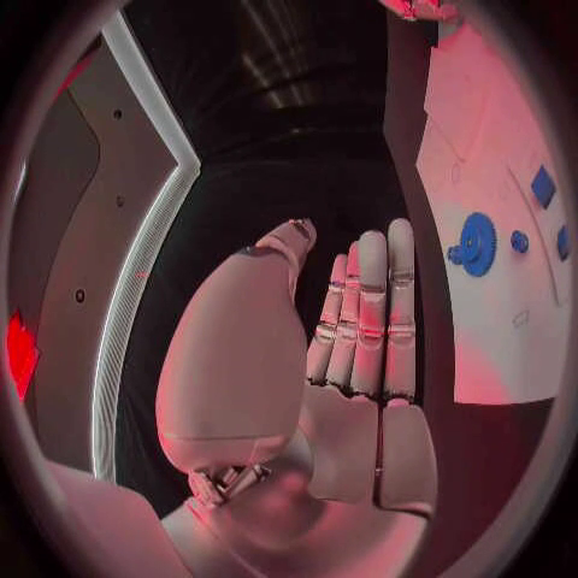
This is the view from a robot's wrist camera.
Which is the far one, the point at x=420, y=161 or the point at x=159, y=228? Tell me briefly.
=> The point at x=159, y=228 lies farther out.
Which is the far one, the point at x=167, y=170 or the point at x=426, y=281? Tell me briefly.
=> The point at x=167, y=170 lies farther out.
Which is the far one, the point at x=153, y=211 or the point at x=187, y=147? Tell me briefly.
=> The point at x=187, y=147 lies farther out.
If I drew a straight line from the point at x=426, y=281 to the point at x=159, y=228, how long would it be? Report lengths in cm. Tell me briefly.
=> That's roughly 169.9cm.
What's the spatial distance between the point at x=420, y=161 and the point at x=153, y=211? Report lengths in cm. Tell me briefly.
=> That's roughly 169.7cm.
